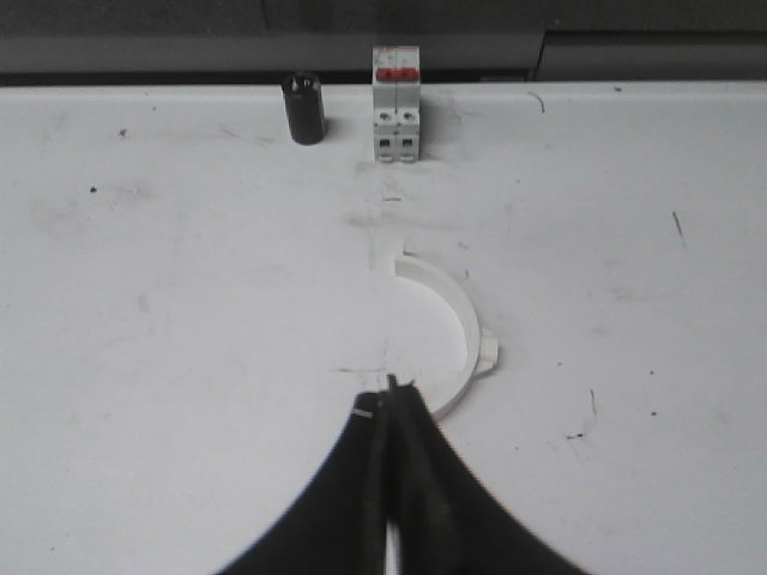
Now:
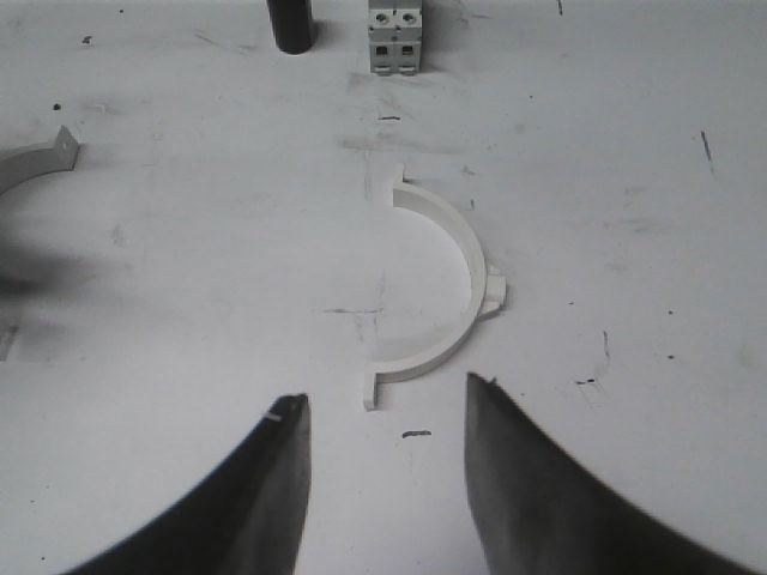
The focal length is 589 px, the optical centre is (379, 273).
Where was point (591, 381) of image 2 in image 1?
[580, 436]
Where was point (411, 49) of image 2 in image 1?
[411, 142]
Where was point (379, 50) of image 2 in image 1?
[382, 143]
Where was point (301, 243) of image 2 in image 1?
[310, 309]
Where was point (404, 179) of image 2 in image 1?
[405, 252]
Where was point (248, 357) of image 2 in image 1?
[259, 413]
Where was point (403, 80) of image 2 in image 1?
[403, 167]
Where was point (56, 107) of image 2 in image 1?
[93, 190]
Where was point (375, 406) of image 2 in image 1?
hidden
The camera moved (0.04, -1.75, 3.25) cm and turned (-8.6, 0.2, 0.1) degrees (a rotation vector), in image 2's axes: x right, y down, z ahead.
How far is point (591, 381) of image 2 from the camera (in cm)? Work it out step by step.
In image 1: (580, 436)
Lens distortion: small
Without the rotation = (580, 436) rotated by (8.6, -0.2, -0.1) degrees = (572, 343)
Shift in y = 343 − 381 = -38 px
Pixels from centre = 343 − 273 = 70 px
Depth = (focal length × move down − pixels from centre × move ahead) / shift = (589 × (-1.75) − 70 × 3.25) / (-38) = (-1030.75 − 227.5) / (-38) = -1258.25 / (-38) = 33.1 cm
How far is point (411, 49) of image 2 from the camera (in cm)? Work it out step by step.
In image 1: (411, 142)
Lens distortion: small
Without the rotation = (411, 142) rotated by (8.6, -0.2, -0.1) degrees = (410, 45)
Shift in y = 45 − 49 = -4 px, too small to triangulate
Depth by eye ≈ 40.8 cm
